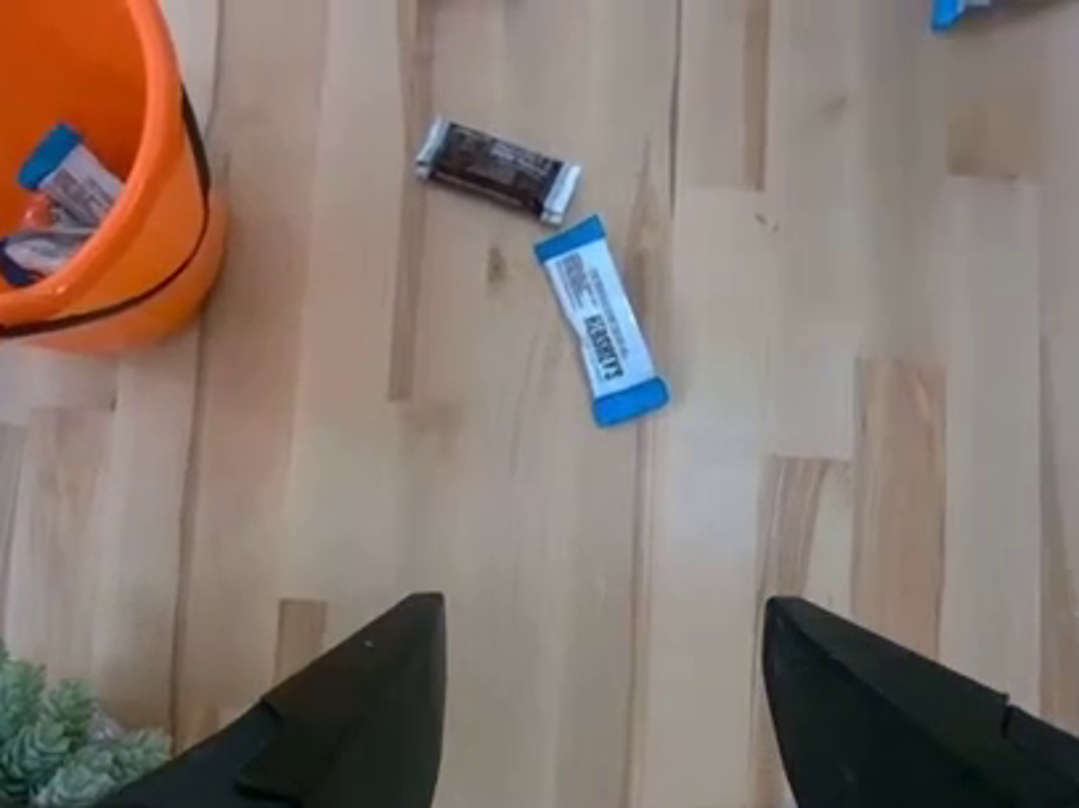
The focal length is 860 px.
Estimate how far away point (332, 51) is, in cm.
43.0
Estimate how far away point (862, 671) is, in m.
0.082
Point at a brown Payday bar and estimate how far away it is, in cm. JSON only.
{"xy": [465, 157], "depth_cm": 41.5}
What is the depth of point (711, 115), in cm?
42.2
